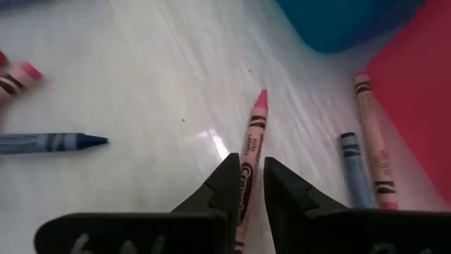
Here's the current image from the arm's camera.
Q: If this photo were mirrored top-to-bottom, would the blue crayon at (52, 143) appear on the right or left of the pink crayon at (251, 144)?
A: left
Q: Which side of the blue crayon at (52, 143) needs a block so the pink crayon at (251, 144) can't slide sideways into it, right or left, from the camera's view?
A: right
